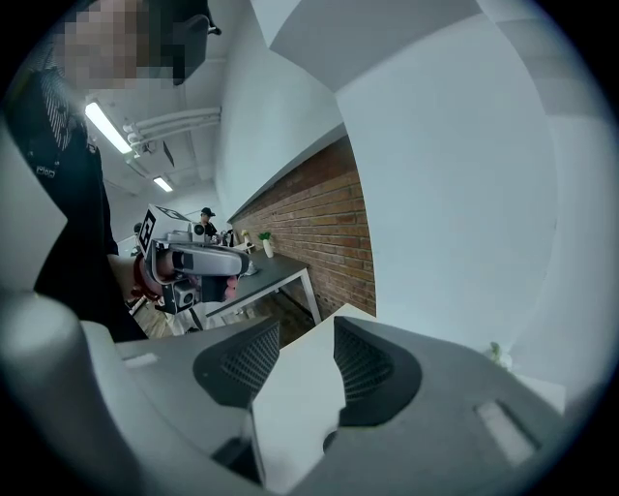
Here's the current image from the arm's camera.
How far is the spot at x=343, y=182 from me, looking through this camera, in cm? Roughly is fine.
Looks like 59 cm.
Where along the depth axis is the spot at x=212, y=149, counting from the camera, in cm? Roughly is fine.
It's about 236 cm away.
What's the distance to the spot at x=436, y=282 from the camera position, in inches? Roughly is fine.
I'd say 10 in.
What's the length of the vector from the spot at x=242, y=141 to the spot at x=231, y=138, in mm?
About 388 mm apart.
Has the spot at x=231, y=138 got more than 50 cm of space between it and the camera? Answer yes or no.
Yes
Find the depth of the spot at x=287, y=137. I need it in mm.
545 mm or so.
